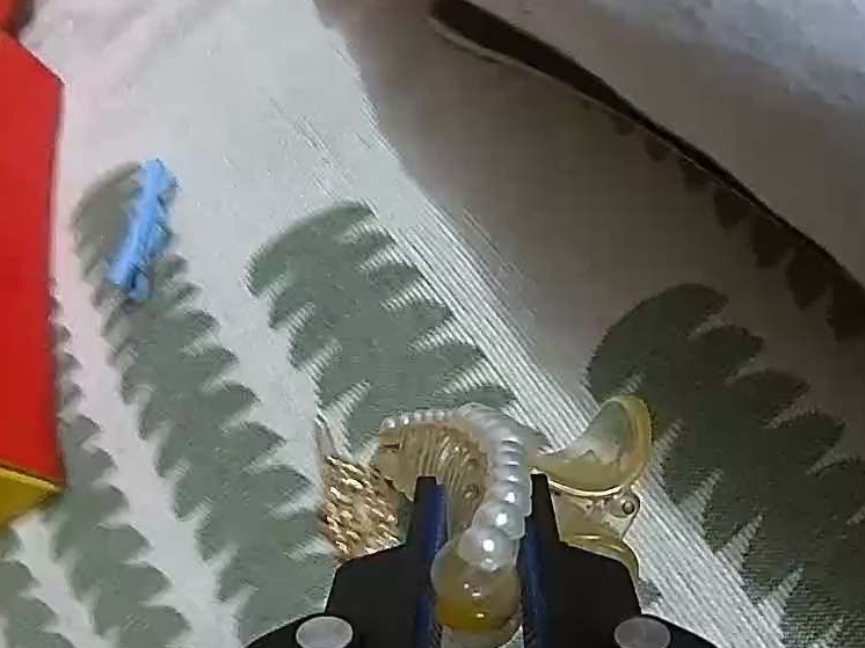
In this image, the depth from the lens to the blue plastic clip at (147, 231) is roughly 9.9 inches.
